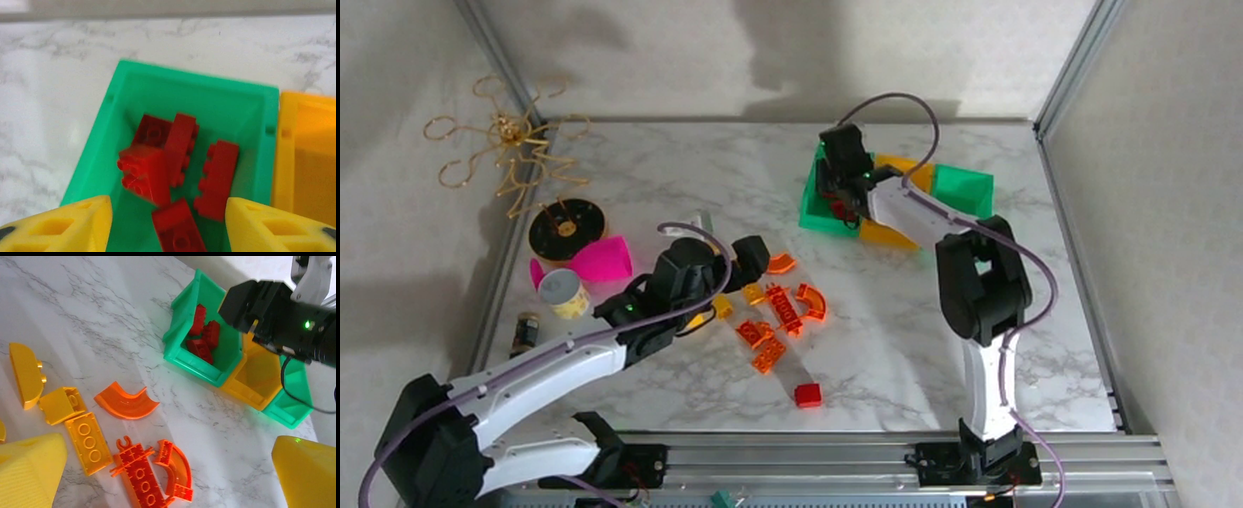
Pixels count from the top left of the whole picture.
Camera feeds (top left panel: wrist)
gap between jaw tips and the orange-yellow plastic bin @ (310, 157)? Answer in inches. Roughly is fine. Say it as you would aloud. seven inches
